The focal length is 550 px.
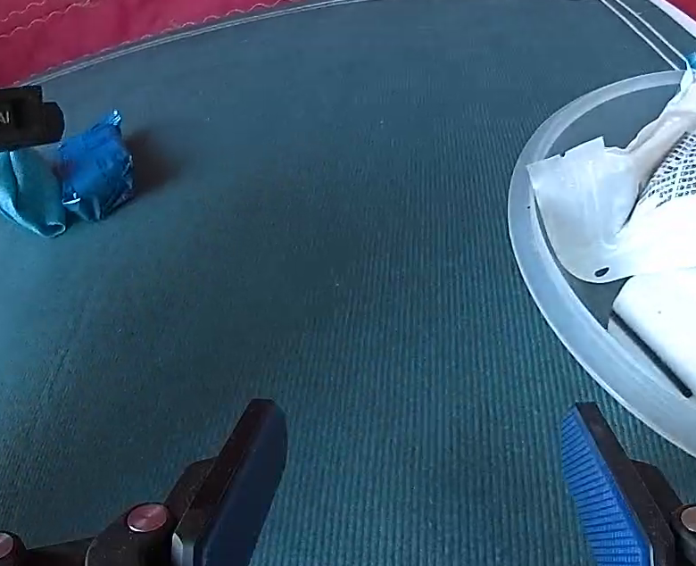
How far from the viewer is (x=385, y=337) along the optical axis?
0.630 ft

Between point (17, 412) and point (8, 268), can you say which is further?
point (8, 268)

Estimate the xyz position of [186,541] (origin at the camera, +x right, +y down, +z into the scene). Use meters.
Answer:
(-0.025, 0.039, 0.075)

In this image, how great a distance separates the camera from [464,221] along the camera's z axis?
22.6 cm

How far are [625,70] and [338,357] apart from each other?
0.264 metres

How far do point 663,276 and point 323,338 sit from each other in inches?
4.61

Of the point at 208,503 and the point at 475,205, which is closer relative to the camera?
the point at 208,503

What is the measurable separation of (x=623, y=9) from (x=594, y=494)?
43.3cm

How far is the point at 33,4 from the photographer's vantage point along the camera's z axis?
1.952 feet

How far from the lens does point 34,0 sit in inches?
23.33

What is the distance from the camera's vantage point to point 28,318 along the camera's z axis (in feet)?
0.801

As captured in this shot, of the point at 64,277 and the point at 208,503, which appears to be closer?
the point at 208,503

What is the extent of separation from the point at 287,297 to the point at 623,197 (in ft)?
0.431

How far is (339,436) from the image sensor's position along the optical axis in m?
0.167

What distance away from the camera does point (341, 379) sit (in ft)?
0.601

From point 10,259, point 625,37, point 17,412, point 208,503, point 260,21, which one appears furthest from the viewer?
point 260,21

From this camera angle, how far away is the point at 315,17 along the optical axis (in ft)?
1.536

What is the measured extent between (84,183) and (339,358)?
0.192m

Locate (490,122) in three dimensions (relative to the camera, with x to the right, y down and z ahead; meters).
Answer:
(0.075, -0.086, 0.279)

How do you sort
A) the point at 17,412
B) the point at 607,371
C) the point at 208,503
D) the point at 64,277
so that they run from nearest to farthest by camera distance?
the point at 208,503
the point at 607,371
the point at 17,412
the point at 64,277

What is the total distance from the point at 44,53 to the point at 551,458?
0.788 metres

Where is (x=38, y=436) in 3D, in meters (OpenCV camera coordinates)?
(-0.126, 0.061, 0.191)

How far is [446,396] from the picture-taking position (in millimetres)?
169
